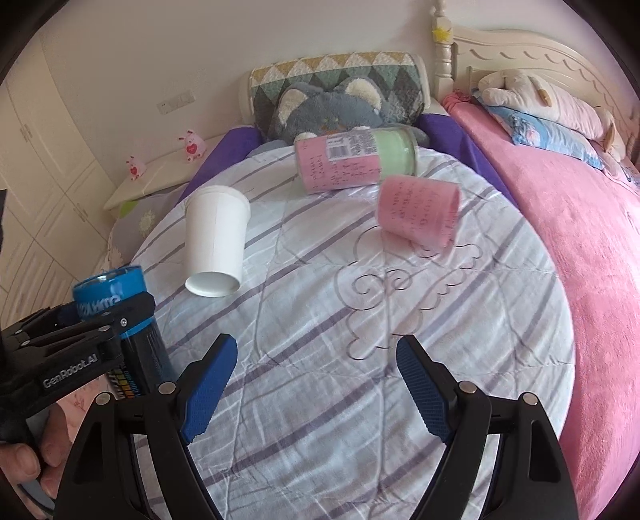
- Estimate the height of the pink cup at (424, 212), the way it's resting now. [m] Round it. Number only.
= 0.06
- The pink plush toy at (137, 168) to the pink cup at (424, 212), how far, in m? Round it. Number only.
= 1.63
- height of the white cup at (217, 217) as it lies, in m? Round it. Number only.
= 0.07
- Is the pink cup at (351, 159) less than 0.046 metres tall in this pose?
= no
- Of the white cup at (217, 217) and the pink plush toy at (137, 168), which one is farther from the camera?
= pink plush toy
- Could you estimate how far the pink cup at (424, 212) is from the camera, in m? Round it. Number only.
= 0.18
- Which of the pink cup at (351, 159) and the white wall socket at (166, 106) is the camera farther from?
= white wall socket
